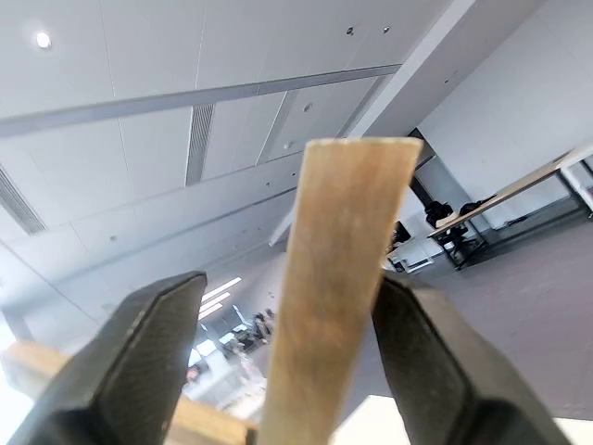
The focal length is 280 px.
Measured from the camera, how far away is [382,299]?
0.08m

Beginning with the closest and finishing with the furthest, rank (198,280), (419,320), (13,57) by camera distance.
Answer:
(419,320)
(198,280)
(13,57)

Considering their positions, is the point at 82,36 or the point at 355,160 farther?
the point at 82,36

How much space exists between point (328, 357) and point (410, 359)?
0.073 ft

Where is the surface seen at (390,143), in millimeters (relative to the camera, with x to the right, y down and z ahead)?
(24, -25, 69)

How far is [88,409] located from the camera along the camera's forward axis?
0.158 ft

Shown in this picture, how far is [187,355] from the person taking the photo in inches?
3.29

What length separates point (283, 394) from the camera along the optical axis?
85mm

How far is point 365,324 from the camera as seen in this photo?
0.252 ft

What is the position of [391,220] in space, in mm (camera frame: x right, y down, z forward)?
(25, -6, 72)

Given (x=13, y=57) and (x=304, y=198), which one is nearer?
(x=304, y=198)

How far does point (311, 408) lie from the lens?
84 millimetres

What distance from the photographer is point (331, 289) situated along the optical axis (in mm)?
78

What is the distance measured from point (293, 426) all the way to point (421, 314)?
5.5cm

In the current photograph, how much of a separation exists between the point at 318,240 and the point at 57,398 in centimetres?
6.2

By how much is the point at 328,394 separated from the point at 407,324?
0.107 feet

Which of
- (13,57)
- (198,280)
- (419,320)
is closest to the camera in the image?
(419,320)

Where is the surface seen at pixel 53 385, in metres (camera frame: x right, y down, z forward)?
(-0.044, 0.026, 0.052)

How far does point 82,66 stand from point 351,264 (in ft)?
5.73

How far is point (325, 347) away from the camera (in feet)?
0.26

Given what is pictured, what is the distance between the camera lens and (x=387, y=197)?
71 millimetres

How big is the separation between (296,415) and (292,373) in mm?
15

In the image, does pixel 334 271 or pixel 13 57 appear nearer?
pixel 334 271
